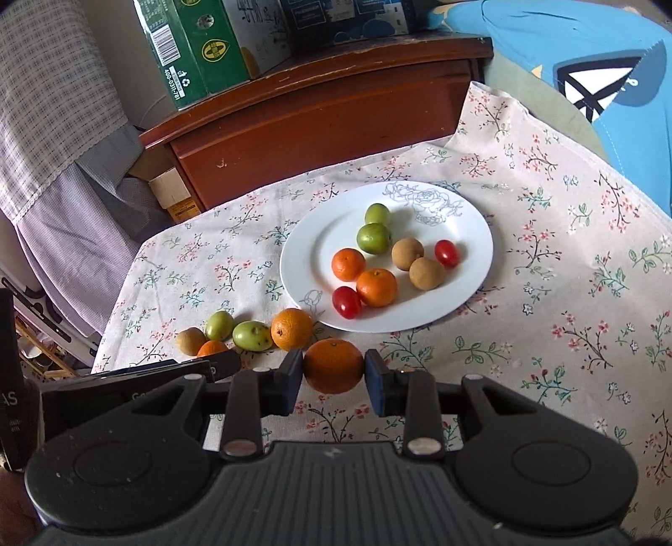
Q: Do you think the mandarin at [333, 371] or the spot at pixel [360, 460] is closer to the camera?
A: Closer: the spot at pixel [360, 460]
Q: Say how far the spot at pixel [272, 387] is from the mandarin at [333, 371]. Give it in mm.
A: 41mm
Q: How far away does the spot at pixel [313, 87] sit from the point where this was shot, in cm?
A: I'd estimate 33.4cm.
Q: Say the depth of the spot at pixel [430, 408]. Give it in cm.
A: The camera is 7.3cm from the spot at pixel [430, 408].
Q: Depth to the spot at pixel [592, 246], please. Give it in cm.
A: Maybe 21.3cm.
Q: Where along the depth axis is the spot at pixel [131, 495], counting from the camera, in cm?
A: It's 3.6cm away.
